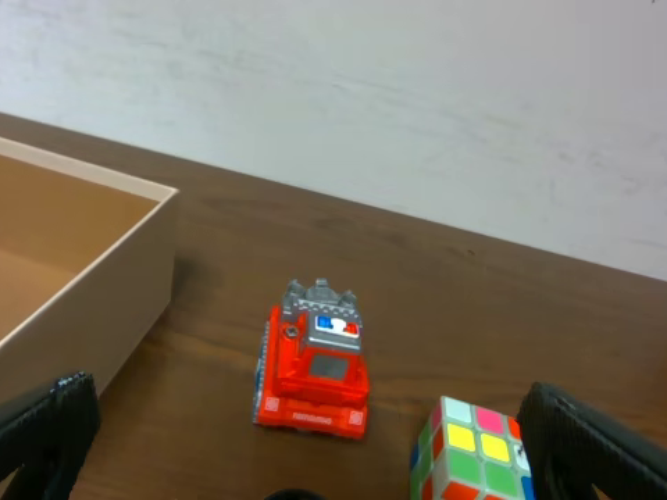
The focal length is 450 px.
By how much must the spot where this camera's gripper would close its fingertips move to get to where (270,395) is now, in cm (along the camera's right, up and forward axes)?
(-3.2, -5.4, 17.7)

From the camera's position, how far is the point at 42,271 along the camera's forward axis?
1.138 ft

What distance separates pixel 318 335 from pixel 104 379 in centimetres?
13.9

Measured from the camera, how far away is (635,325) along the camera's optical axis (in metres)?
0.526

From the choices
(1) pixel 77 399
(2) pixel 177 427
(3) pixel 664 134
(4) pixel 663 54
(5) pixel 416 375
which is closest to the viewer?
(1) pixel 77 399

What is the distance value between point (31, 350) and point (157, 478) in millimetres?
103

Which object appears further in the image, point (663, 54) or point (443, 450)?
point (663, 54)

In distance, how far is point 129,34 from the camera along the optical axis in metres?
0.523

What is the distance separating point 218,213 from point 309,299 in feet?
0.757

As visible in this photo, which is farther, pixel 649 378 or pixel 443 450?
pixel 649 378

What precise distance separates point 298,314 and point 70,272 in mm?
203

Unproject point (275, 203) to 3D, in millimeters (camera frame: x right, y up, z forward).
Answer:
(-72, 58, 556)

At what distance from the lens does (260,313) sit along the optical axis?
37.5cm

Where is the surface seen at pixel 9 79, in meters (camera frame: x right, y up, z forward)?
(-0.424, 0.223, 0.557)

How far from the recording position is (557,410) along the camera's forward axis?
0.084 m

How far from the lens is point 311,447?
0.280 m

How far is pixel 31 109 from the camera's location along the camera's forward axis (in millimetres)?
574

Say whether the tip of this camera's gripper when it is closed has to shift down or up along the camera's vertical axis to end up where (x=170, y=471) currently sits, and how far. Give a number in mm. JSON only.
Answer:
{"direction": "down", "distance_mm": 88}

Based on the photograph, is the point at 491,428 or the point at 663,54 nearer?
the point at 491,428

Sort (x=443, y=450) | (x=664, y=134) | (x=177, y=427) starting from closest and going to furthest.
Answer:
(x=443, y=450), (x=177, y=427), (x=664, y=134)

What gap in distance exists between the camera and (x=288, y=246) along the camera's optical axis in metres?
0.477

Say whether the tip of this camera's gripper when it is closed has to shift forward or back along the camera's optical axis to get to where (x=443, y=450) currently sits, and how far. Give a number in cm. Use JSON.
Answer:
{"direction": "forward", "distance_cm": 14.2}

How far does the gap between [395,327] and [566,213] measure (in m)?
0.347

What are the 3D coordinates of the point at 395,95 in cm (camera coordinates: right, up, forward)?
(7.3, 18.6, 54.6)

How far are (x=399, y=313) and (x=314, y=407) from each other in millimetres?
170

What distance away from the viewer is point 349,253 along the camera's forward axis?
0.498 metres

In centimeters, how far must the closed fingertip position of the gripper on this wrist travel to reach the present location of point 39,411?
5.0
